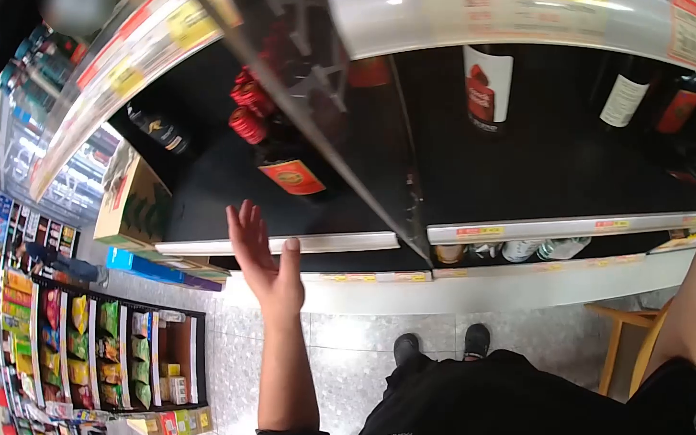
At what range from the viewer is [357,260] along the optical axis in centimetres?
65.3

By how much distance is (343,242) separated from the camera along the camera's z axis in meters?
0.420

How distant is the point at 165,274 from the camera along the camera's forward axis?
31.70 inches

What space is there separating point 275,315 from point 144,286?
8.855 feet

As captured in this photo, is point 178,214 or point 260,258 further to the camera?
point 178,214

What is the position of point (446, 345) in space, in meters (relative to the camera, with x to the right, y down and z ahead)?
(0.465, 0.627, 1.271)

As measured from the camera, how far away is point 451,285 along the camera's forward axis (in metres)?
0.636

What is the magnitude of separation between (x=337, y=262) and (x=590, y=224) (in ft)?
1.705

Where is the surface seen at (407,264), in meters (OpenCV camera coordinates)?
(0.130, 0.104, 0.631)

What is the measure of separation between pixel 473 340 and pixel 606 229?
3.601 feet

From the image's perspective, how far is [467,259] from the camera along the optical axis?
0.587 meters

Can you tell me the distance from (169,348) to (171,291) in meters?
0.477

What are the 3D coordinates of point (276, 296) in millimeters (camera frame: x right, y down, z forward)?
(-85, 90, 325)

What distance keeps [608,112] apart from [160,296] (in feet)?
9.000

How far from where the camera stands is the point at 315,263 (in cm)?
68.6

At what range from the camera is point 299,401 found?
1.089 feet

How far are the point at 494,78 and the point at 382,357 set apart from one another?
1.391m

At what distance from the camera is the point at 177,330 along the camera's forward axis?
1715 millimetres

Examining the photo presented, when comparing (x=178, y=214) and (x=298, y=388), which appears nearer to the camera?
(x=298, y=388)

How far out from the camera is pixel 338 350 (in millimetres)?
1446
